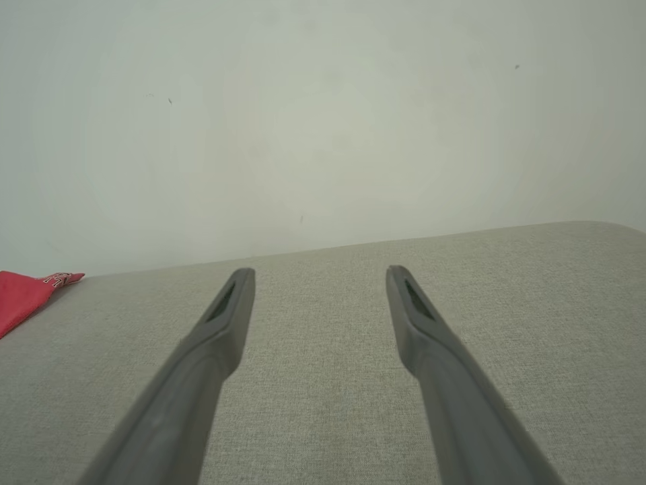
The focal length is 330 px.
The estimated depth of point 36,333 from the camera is 39.4 cm.
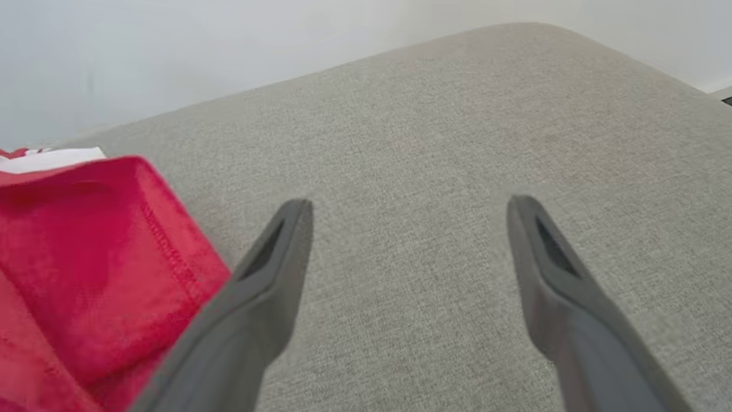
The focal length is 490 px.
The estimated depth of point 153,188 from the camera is 23.0 cm.
